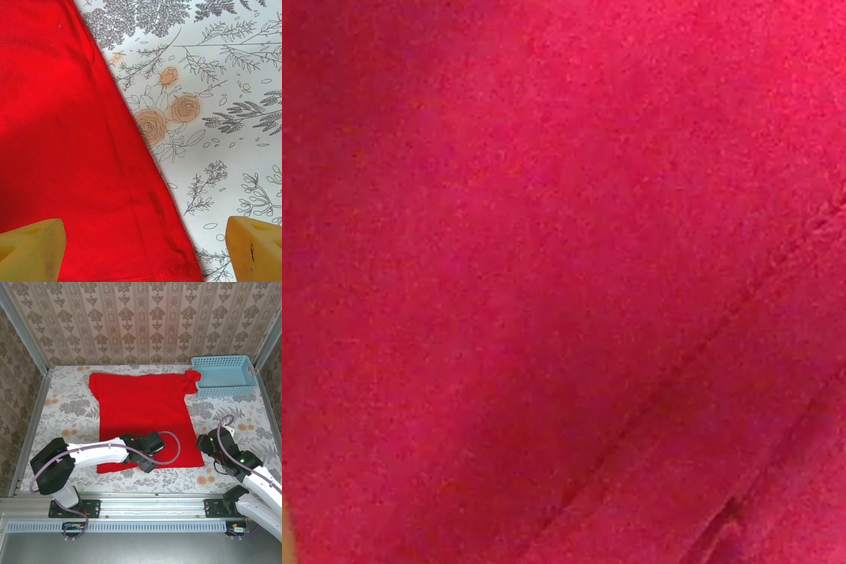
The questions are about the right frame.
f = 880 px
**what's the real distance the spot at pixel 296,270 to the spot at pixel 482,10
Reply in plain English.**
About 50 millimeters apart.

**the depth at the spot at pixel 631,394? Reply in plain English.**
The camera is 132 millimeters from the spot at pixel 631,394.

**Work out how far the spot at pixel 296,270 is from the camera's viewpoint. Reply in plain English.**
138 millimeters from the camera.

